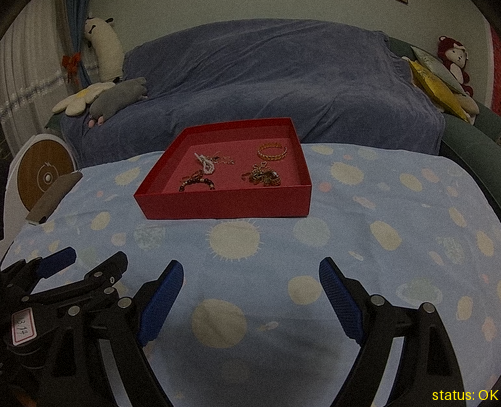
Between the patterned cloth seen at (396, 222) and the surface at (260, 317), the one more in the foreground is the surface at (260, 317).
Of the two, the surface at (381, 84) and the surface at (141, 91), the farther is the surface at (141, 91).
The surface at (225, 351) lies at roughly 0.144 metres from the camera.
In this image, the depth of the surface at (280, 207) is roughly 0.246 metres.
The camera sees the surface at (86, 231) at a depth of 0.269 metres.
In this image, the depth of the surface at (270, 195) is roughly 0.233 metres.
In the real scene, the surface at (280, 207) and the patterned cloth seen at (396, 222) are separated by 0.172 metres, point to point.
